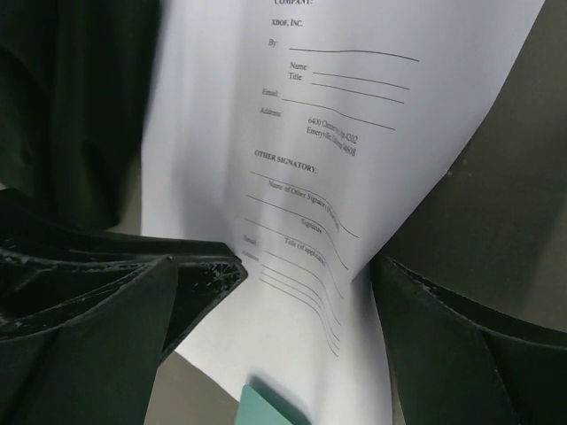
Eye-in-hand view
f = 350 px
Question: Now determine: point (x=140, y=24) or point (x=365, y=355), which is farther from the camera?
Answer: point (x=140, y=24)

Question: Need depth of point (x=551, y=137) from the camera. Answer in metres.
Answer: 0.106 m

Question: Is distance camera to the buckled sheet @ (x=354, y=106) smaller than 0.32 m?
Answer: yep

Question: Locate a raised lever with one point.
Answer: raised lever not found

